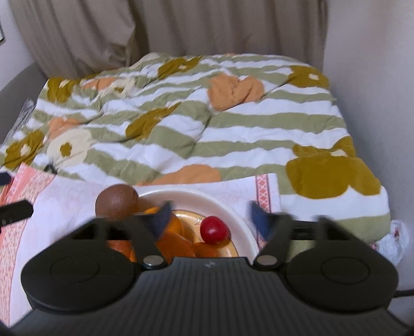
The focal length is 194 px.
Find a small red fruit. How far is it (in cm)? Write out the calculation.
Position in the image: (214, 230)
Opposite edges: (199, 231), (230, 231)
Size in pixels = 230 − 199 = 31 px
True size ≈ 3.3 cm
Depth = focal length × true size ÷ size in pixels = 194 × 3.3 ÷ 31 = 20.7 cm
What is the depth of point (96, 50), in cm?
100.3
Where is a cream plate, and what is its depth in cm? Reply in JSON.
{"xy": [225, 211], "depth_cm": 20.6}
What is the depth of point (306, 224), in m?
0.082
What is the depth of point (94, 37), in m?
0.927
